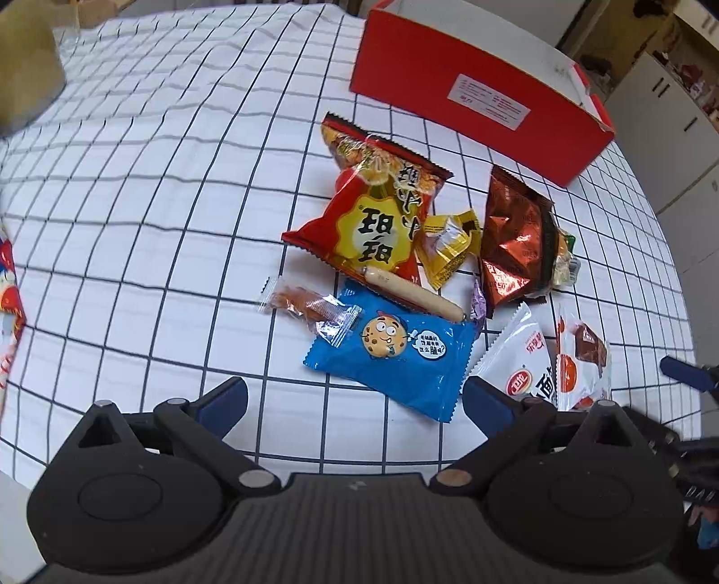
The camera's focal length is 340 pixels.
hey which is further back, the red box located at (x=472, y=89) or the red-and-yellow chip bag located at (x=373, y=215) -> That's the red box.
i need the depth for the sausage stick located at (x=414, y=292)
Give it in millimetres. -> The depth is 215 millimetres.
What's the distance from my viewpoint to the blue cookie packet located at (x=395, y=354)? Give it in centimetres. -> 19.1 centimetres.
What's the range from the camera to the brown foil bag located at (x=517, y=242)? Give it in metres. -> I'd say 0.218 metres.
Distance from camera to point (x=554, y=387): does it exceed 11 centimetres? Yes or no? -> yes
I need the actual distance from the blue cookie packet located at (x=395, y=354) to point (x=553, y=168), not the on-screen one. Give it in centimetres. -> 30.4 centimetres
